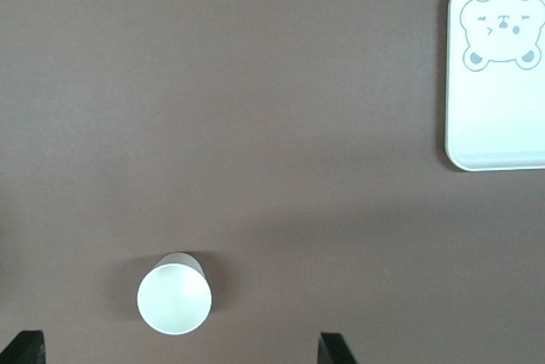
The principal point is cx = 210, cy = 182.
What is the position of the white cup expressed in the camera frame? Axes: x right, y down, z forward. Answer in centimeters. -3.8, 11.6, 48.2
